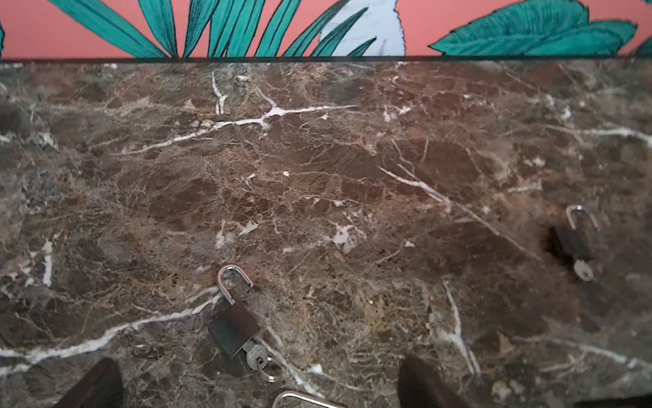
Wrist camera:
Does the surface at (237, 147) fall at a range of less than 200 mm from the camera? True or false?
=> False.
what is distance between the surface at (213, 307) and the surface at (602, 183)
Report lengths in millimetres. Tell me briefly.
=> It comes to 449 mm.
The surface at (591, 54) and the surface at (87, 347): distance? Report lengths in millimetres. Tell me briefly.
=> roughly 809 mm
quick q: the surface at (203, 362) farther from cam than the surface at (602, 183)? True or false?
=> False.
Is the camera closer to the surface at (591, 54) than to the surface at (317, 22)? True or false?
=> False.
